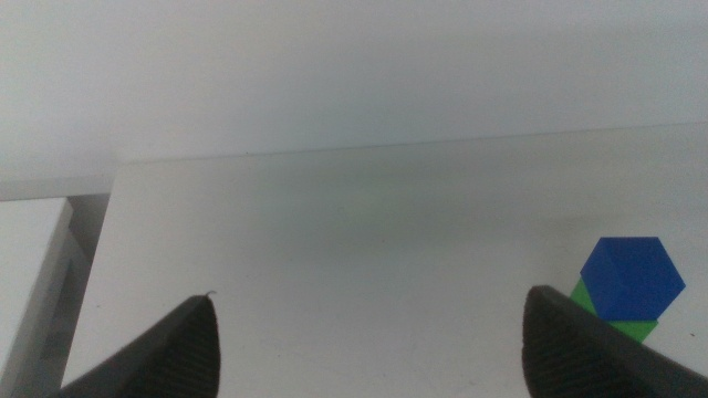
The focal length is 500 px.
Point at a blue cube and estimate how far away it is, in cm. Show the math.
Location: (631, 275)
Edge pixels: (633, 237), (633, 319)
Size in the image = 319 - 237 = 82 px
Real size: about 6.8 cm
Distance = focal length * real size / size in the image = 500 * 6.8 / 82 = 41.5 cm
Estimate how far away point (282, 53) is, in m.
0.593
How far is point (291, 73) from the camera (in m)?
0.615
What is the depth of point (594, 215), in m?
0.641
